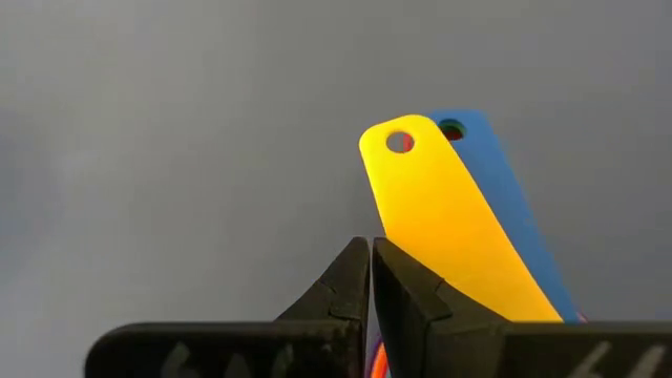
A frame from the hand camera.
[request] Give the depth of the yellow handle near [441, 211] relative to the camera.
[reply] 0.111 meters.
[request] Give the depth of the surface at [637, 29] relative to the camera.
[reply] 0.201 meters.
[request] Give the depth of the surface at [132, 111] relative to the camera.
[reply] 0.209 meters.
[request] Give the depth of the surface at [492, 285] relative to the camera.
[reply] 0.100 meters.
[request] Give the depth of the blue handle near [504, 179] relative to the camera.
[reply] 0.121 meters.
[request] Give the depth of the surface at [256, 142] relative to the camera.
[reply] 0.199 meters.
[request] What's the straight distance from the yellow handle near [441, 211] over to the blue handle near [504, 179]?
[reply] 0.029 meters.
